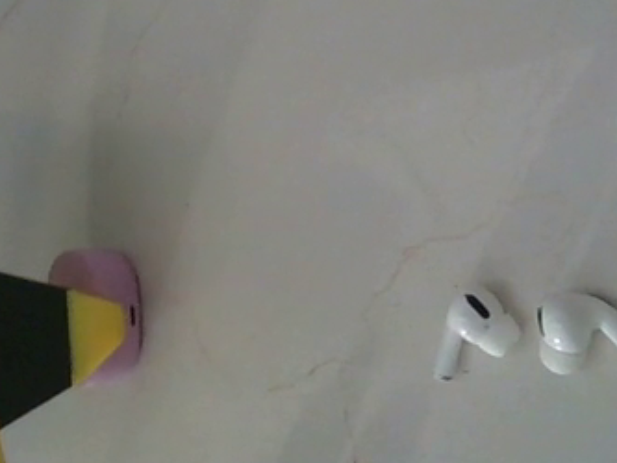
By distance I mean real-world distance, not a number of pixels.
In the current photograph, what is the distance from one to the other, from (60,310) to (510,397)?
16.3 centimetres

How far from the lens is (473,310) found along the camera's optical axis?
20.8 cm

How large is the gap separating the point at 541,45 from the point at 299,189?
3.96 inches

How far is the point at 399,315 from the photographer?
0.239m

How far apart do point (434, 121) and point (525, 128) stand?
0.100 ft

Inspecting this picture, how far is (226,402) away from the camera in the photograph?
11.50 inches

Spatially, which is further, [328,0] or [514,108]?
[328,0]

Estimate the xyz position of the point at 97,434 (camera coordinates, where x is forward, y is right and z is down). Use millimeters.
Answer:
(348, -98, 94)

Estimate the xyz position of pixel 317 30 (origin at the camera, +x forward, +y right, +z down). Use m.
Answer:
(0.256, 0.003, -0.072)

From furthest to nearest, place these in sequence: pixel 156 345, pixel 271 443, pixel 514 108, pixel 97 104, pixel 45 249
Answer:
pixel 45 249, pixel 97 104, pixel 156 345, pixel 271 443, pixel 514 108

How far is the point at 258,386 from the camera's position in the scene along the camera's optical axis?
28.1 cm

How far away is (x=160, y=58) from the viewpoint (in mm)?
312

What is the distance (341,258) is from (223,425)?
9.0cm

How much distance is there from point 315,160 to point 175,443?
13.9 centimetres

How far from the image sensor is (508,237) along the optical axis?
213 millimetres

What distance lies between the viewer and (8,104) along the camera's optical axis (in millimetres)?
394

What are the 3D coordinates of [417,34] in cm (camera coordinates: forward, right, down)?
(23.0, 3.5, -6.4)

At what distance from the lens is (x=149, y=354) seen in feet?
1.057

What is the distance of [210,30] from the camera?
0.292 meters

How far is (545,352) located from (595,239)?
0.113ft

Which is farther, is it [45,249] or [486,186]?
[45,249]

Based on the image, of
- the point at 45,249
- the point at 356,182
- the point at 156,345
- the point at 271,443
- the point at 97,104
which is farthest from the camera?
the point at 45,249

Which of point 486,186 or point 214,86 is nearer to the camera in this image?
point 486,186
